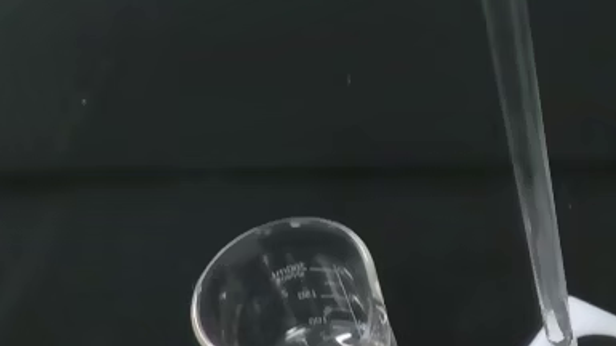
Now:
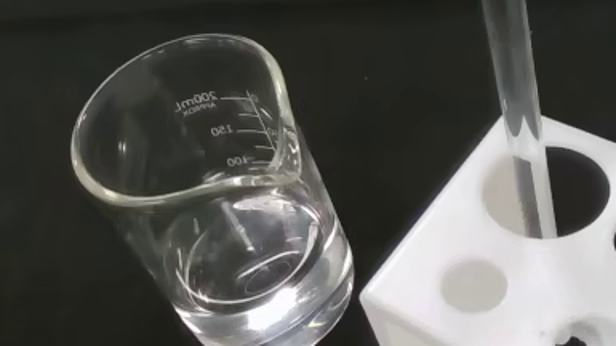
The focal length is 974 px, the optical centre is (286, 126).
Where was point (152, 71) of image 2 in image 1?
[255, 245]
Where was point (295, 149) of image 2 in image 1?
[383, 321]
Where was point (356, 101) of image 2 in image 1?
[413, 262]
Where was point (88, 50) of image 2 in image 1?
[168, 201]
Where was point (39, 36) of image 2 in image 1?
[122, 186]
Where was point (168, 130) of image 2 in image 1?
[263, 294]
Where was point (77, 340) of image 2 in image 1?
out of view
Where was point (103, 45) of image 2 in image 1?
[181, 197]
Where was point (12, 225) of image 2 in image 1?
out of view
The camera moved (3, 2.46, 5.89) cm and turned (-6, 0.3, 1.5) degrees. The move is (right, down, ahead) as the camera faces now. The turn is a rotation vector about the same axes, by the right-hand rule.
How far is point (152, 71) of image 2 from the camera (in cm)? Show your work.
Match in image 1: (255, 245)
Lens distortion: small
With the camera's turn undone = (255, 245) rotated by (6, -0.3, -1.5) degrees = (252, 143)
Shift in x = 252 − 152 = 100 px
Pixels from centre = 252 − 286 = -34 px
Depth = (focal length × move right − pixels from centre × move ahead) ÷ shift = (974 × 3 − (-34) × 5.89) ÷ 100 = (2922 − (-200.26)) ÷ 100 = 3122.26 ÷ 100 = 31.2 cm
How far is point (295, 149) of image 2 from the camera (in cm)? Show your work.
Match in image 1: (383, 321)
Lens distortion: small
With the camera's turn undone = (383, 321) rotated by (6, -0.3, -1.5) degrees = (380, 214)
Shift in x = 380 − 295 = 85 px
Pixels from centre = 380 − 286 = 94 px
Depth = (focal length × move right − pixels from centre × move ahead) ÷ shift = (974 × 3 − 94 × 5.89) ÷ 85 = (2922 − 553.66) ÷ 85 = 2368.34 ÷ 85 = 27.9 cm
